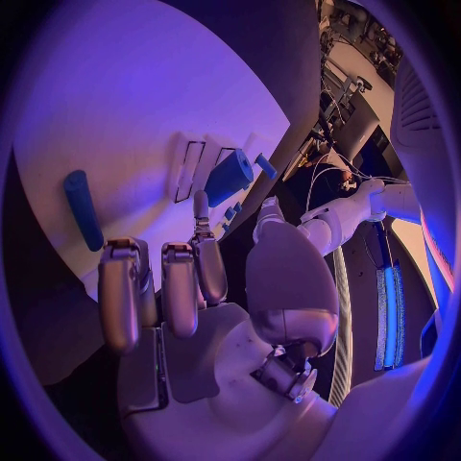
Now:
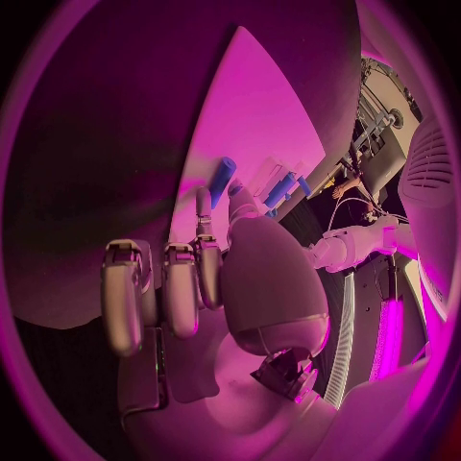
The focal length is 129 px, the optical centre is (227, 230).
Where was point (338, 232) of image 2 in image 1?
[318, 212]
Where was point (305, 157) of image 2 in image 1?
[258, 129]
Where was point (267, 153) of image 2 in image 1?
[167, 133]
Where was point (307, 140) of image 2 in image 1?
[250, 99]
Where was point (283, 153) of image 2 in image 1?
[207, 125]
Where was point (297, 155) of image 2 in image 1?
[239, 125]
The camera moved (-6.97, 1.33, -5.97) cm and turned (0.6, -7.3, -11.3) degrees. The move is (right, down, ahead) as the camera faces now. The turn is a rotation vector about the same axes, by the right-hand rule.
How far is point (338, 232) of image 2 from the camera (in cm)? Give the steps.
Same point in image 1: (318, 212)
Lens distortion: too large to triangulate
Depth ≈ 33.0 cm
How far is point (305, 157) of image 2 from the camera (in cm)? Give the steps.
Same point in image 1: (258, 129)
Lens distortion: too large to triangulate
Depth ≈ 21.7 cm
